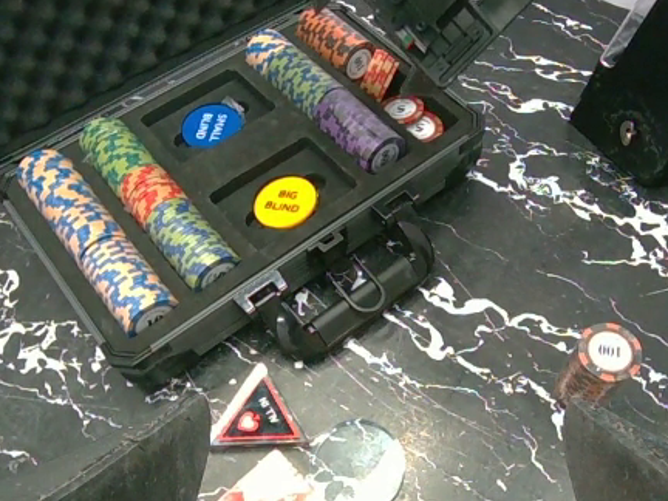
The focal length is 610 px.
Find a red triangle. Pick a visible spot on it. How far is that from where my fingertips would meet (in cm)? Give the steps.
Where the fingertips would meet: pixel (386, 413), depth ~ 14.9 cm
Red triangle: pixel (255, 419), depth ~ 41.8 cm
Ahead = object depth - fingertip depth = 41.8 - 14.9 = 26.9 cm
Right of the fingertips ~ -9.3 cm
Down from the fingertips ~ 3.7 cm
Straight-line distance = sqrt(ahead**2 + right**2 + down**2) = sqrt(26.9**2 + (-9.3)**2 + 3.7**2) = 28.7 cm
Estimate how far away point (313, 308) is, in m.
0.464
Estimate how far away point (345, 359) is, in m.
0.445
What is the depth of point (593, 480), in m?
0.130
